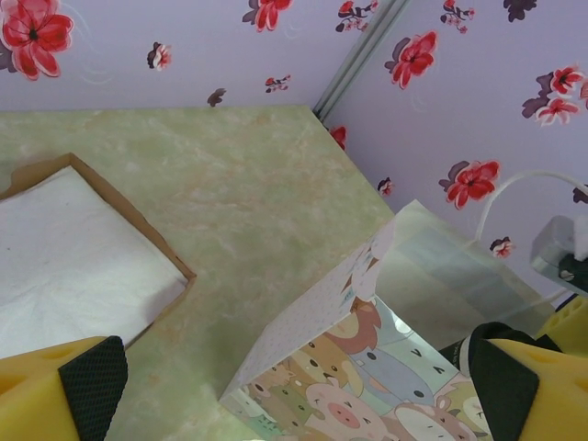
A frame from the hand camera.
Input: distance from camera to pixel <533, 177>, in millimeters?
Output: Depth: 636 mm.
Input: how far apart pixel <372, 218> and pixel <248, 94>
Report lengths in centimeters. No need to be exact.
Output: Looks like 34 cm.
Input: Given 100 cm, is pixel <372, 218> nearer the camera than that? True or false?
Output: True
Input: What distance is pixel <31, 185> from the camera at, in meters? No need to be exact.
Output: 0.39 m or so.
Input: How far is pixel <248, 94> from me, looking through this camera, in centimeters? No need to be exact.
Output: 70 cm from the camera.
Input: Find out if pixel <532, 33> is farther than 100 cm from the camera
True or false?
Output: False
